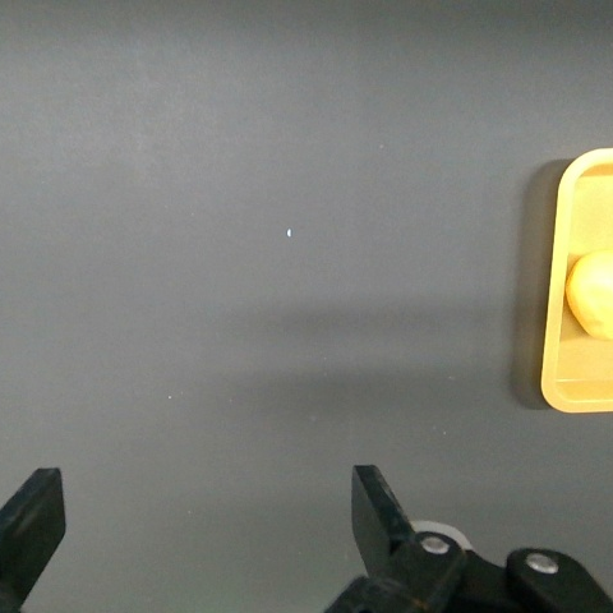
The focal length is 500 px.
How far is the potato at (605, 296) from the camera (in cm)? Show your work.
True size ~ 8.7 cm
Endpoints: (605, 250), (605, 340)
Size in pixels = 340 - 250 = 90 px
Depth = focal length * true size / size in pixels = 500 * 8.7 / 90 = 48.3 cm
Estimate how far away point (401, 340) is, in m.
0.528
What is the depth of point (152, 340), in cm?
53.3
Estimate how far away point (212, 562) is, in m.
0.593
